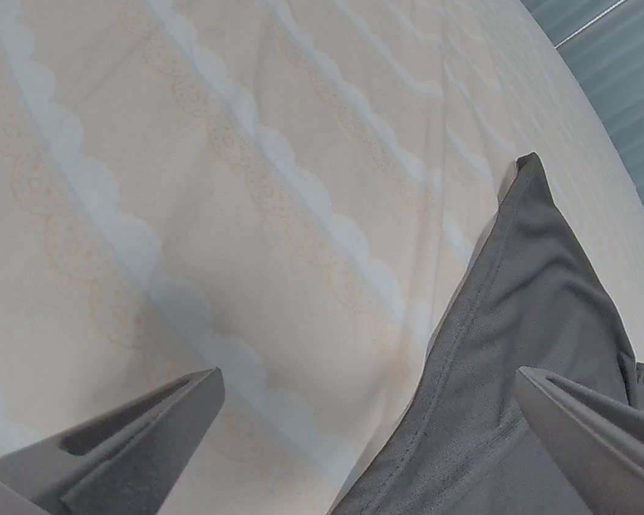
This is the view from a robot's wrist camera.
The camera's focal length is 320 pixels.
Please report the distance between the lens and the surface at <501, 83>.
0.320 m
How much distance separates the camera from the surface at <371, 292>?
0.153 m
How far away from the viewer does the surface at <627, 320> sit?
0.354 m
